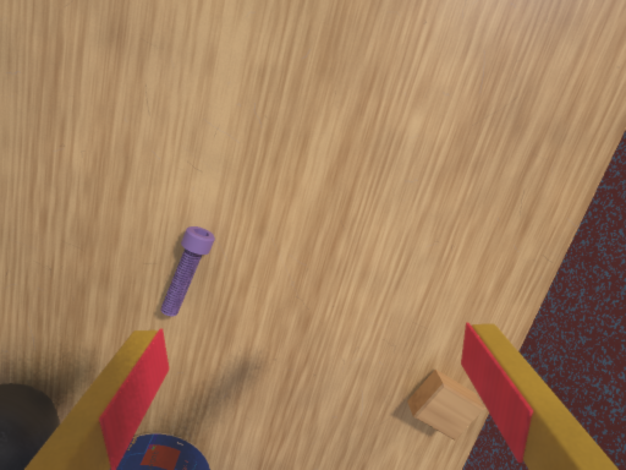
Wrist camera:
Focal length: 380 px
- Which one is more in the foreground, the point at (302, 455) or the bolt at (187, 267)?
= bolt at (187, 267)
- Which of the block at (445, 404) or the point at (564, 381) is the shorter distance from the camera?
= block at (445, 404)
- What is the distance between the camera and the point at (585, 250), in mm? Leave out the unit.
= 588
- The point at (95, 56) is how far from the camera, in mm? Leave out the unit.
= 183
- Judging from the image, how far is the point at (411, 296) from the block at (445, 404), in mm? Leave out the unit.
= 69
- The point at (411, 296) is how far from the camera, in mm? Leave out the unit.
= 225
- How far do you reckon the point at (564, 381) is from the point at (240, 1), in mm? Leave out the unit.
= 649
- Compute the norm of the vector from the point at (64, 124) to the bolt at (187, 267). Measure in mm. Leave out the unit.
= 94
